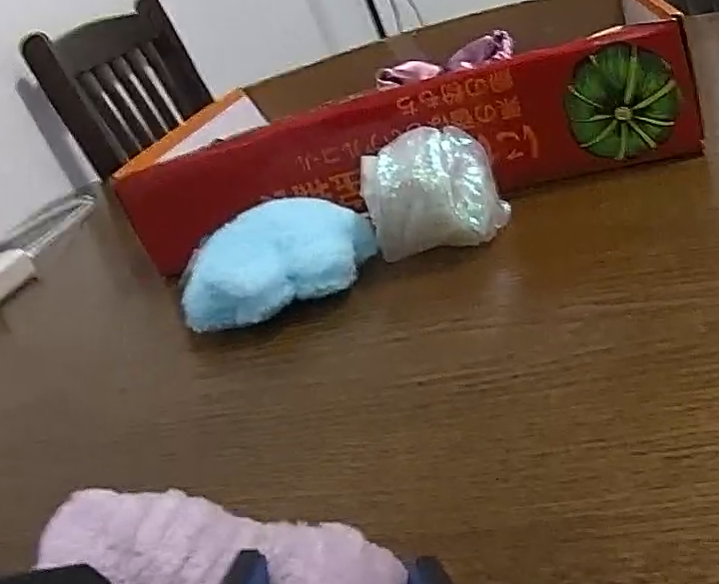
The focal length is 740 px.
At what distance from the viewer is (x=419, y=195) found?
1.036 ft

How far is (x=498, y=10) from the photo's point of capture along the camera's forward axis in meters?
0.54

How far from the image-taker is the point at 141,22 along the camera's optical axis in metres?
1.21

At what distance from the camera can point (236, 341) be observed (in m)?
0.33

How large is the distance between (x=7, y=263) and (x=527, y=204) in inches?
17.69

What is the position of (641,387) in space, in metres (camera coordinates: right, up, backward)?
(0.083, -0.026, -0.206)

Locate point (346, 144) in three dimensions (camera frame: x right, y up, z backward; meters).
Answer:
(-0.007, 0.076, -0.377)

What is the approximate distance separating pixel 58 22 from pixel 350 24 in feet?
3.64

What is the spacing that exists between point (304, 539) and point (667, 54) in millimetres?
289

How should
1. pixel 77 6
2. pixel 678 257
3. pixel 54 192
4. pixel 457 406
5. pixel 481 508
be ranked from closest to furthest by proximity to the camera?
pixel 481 508, pixel 457 406, pixel 678 257, pixel 54 192, pixel 77 6

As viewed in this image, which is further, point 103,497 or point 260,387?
point 260,387

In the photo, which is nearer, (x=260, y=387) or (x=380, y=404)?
(x=380, y=404)

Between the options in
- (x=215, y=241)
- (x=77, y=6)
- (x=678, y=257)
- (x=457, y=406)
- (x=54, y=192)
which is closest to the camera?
(x=457, y=406)

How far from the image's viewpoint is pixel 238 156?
1.291 ft

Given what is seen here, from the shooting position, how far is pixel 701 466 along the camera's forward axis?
0.17 m

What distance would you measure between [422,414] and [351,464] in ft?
0.09

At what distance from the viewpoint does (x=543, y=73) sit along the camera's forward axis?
33.7 cm

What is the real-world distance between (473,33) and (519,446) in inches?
16.85

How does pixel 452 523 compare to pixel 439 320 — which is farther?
pixel 439 320

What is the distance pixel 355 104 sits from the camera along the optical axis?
36.6 cm

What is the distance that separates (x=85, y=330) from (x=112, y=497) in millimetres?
283

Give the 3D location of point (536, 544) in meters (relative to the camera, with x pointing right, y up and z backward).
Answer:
(0.043, -0.060, -0.168)

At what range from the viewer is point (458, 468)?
204 mm
